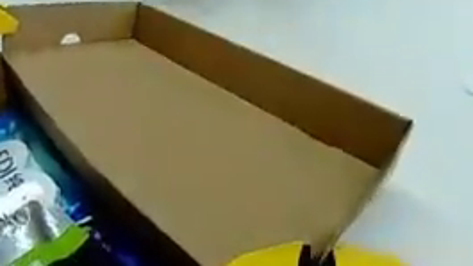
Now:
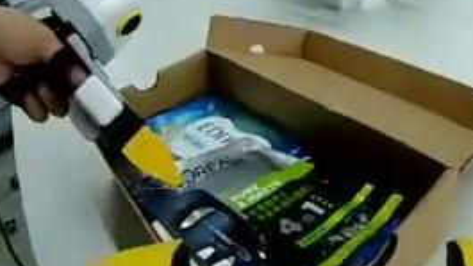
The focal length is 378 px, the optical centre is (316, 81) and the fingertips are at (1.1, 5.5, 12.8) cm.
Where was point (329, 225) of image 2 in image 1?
out of view
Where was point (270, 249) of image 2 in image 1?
out of view
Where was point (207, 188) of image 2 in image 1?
out of view
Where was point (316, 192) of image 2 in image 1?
out of view
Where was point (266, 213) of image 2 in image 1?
out of view
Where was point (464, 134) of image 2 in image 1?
[334, 160]
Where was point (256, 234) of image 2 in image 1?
out of view
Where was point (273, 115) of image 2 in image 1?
[59, 147]
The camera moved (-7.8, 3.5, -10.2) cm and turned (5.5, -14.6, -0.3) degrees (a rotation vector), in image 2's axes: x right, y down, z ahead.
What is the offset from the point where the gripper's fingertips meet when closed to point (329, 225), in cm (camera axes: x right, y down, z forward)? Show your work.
Same point in image 1: out of view, so can't triangulate
Depth ~ 21.7 cm
Right of the camera ~ 0.8 cm
Down from the camera ~ 8.8 cm
Offset = (right, down, depth) - fingertips = (0.8, 8.8, 21.7) - (1.1, 5.5, 12.8) = (-0.3, 3.3, 8.9) cm
Would the fingertips close on that exact spot? no
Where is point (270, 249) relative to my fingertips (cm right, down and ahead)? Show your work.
Same point in image 1: out of view, so can't triangulate
Depth ~ 19.9 cm
Right of the camera ~ -2.6 cm
Down from the camera ~ 9.6 cm
Offset = (right, down, depth) - fingertips = (-2.6, 9.6, 19.9) - (1.1, 5.5, 12.8) = (-3.7, 4.1, 7.1) cm
Would the fingertips close on that exact spot? no
